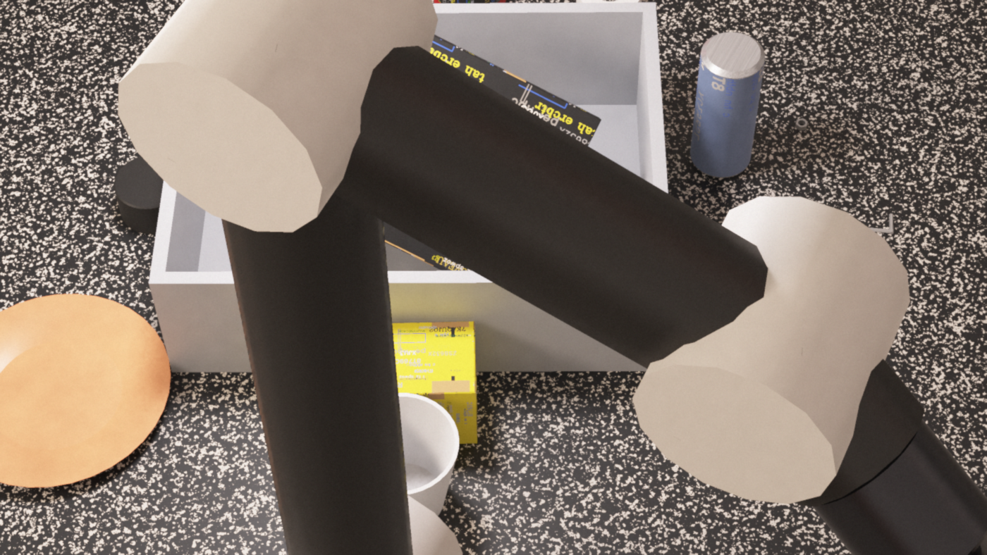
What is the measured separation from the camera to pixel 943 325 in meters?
1.55

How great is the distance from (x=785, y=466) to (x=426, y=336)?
0.58m

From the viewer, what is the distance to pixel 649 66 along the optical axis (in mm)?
1569

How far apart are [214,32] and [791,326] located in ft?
0.99

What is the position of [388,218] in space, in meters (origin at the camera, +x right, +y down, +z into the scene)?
(-0.049, -0.027, 0.877)

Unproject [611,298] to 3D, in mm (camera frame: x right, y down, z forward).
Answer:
(55, 10, 884)

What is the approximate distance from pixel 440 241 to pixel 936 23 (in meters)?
1.01

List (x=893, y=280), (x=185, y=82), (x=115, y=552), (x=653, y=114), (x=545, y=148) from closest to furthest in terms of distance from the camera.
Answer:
(x=185, y=82) → (x=545, y=148) → (x=893, y=280) → (x=115, y=552) → (x=653, y=114)

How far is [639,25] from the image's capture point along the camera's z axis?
1.62 meters

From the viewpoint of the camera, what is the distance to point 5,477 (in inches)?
57.48

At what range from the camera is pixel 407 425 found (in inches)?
56.87

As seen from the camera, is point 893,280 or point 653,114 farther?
point 653,114

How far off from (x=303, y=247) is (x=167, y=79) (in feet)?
0.43

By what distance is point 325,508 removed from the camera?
1.11 metres

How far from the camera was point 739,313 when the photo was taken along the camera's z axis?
896 millimetres

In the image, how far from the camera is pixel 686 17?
5.810 ft

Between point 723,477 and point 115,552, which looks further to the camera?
point 115,552
